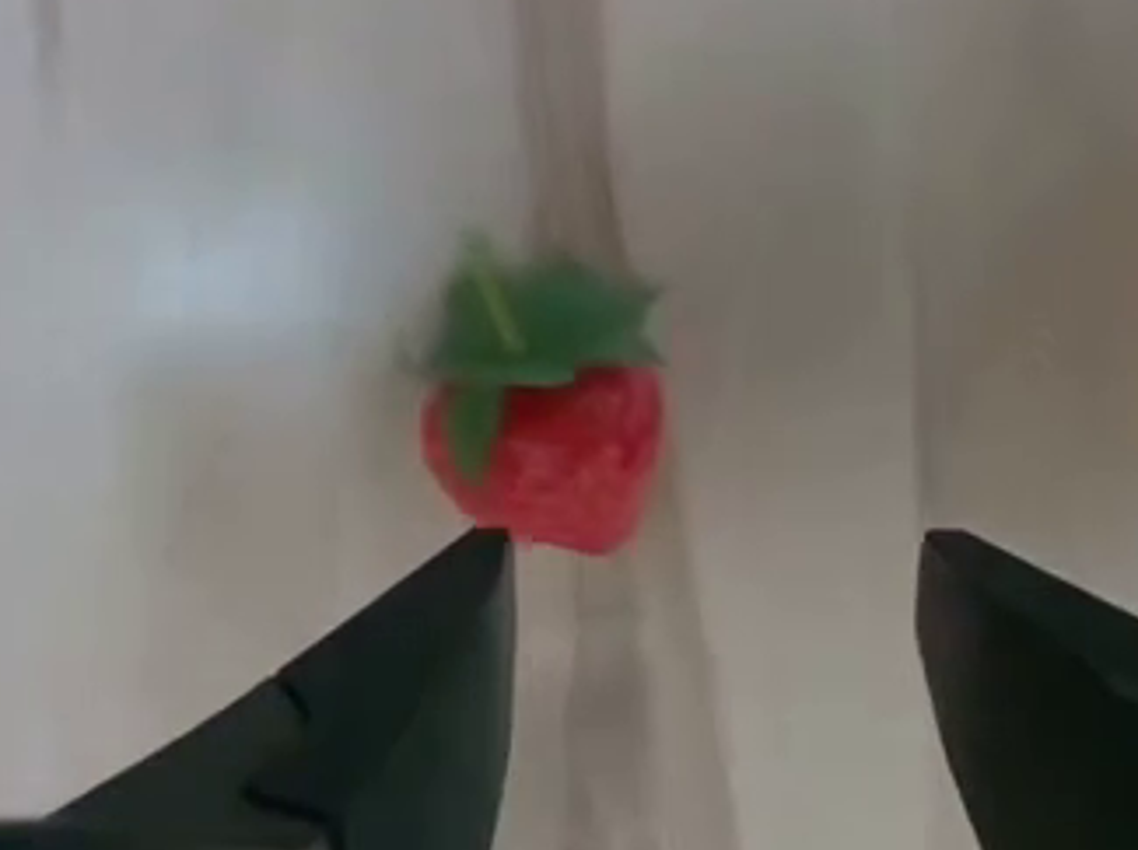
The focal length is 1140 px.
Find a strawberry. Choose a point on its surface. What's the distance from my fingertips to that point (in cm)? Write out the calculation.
Where the fingertips would meet: pixel (745, 584), depth ≈ 10.9 cm
Strawberry: pixel (540, 425), depth ≈ 14.4 cm
Ahead = object depth - fingertip depth = 14.4 - 10.9 = 3.5 cm
Right of the fingertips ≈ -2.2 cm
Down from the fingertips ≈ -1.4 cm
Straight-line distance = √(ahead² + right² + down²) = √(3.5² + (-2.2)² + (-1.4)²) = 4.4 cm
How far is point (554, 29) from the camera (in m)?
0.164
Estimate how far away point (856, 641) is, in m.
0.182
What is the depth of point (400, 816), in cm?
6.7
